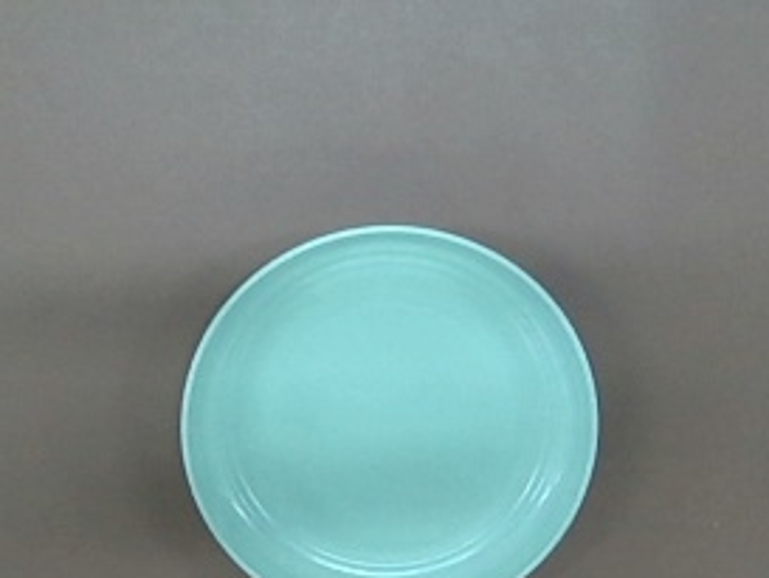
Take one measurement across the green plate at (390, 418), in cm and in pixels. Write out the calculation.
Real size ≈ 19.8 cm
Edges: (181, 425), (595, 425)
Size in the image = 595 - 181 = 414 px
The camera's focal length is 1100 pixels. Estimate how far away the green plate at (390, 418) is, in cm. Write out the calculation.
Distance from the camera = focal length × real size / size in the image = 1100 × 19.8 / 414 = 52.6 cm
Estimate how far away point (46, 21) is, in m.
0.50
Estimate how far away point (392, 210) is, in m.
0.52
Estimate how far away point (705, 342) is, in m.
0.54
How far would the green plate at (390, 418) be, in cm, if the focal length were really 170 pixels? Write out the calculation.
Distance from the camera = focal length × real size / size in the image = 170 × 19.8 / 414 = 8.1 cm
